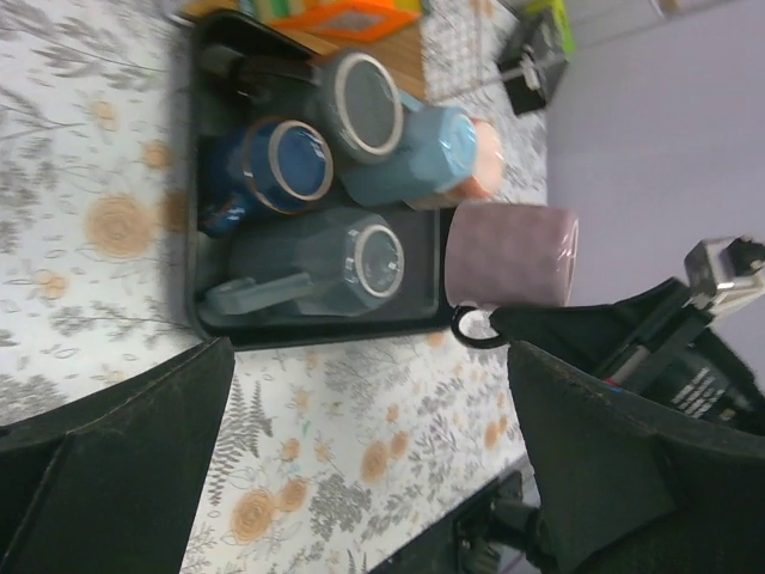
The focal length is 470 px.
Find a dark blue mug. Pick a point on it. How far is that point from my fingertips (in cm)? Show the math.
Where the fingertips would meet: pixel (368, 348), depth ~ 14.9 cm
Dark blue mug: pixel (267, 170), depth ~ 28.5 cm
Forward = object depth - fingertip depth = 28.5 - 14.9 = 13.6 cm
Right of the fingertips ~ -6.3 cm
Down from the fingertips ~ -9.2 cm
Distance = sqrt(forward**2 + right**2 + down**2) = sqrt(13.6**2 + (-6.3)**2 + (-9.2)**2) = 17.6 cm
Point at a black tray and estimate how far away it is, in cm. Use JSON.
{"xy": [421, 310], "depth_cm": 53.7}
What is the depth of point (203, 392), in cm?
12.5
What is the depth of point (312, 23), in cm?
36.3
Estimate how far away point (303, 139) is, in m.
0.301
